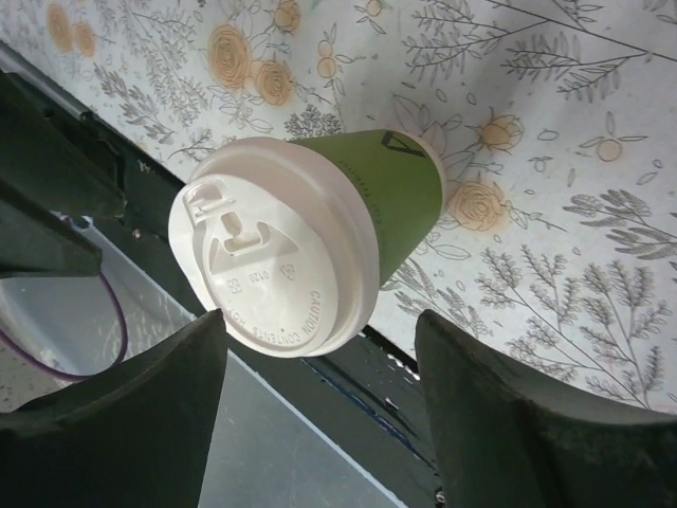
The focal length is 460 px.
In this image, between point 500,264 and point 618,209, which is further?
point 500,264

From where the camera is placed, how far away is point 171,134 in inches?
14.31

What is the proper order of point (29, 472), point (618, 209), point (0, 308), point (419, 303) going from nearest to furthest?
point (29, 472), point (618, 209), point (419, 303), point (0, 308)

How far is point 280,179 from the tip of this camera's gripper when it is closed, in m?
0.046

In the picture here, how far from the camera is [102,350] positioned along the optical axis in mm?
616

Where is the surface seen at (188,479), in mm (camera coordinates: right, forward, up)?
(-35, 106, -54)

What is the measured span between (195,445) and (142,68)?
13.16 inches

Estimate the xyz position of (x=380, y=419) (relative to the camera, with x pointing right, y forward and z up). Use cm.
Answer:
(3.1, 34.3, -12.4)

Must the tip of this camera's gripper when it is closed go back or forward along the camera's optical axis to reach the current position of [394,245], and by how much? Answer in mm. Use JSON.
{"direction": "forward", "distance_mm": 33}

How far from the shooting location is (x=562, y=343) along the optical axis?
0.243 metres

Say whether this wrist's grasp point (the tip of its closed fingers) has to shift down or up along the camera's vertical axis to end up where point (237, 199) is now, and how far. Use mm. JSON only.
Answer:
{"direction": "up", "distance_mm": 38}

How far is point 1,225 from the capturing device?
145mm

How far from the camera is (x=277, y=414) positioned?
41.9 cm

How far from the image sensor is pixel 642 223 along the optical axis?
0.203m

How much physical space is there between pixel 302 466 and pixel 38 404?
0.397m

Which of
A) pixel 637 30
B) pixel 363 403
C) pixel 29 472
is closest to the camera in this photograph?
pixel 29 472

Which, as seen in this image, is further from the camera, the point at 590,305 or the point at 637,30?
the point at 590,305

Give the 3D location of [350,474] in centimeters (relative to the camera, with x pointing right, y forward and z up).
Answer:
(1.0, 38.8, -18.8)

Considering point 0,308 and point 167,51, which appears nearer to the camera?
point 167,51

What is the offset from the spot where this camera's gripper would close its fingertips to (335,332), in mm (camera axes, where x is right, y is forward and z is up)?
(5, 13, -8)

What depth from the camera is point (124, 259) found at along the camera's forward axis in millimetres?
479

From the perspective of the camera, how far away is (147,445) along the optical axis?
0.082m

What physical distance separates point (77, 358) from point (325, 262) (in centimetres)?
69.0

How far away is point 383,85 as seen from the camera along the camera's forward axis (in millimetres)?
247

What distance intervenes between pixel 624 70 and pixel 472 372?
161 millimetres

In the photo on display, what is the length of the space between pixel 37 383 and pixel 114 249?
6.786 feet

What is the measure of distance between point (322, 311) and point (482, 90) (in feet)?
0.453
